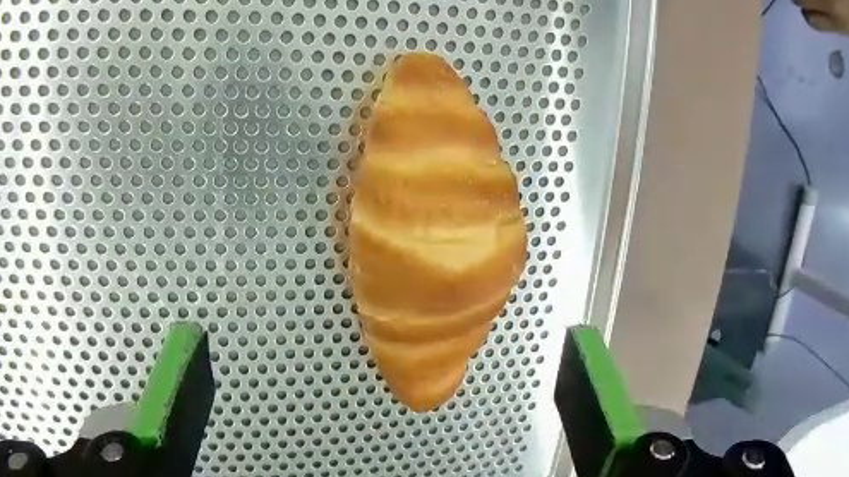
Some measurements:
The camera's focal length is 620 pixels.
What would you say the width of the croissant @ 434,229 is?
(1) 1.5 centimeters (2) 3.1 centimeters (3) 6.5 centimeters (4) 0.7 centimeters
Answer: (3) 6.5 centimeters
